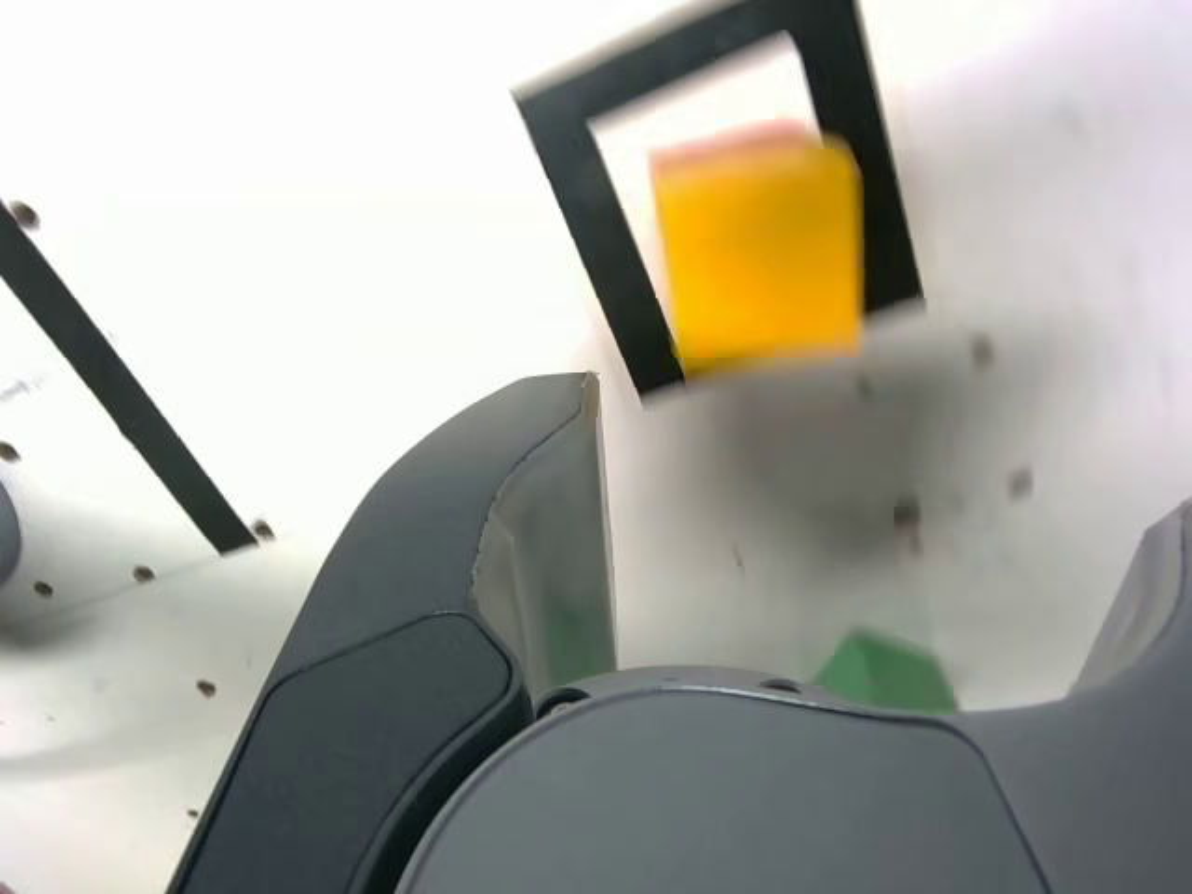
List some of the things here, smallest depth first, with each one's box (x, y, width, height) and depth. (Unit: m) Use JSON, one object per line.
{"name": "yellow cube", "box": [652, 123, 212, 251], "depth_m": 0.177}
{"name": "green block", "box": [814, 631, 143, 82], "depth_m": 0.280}

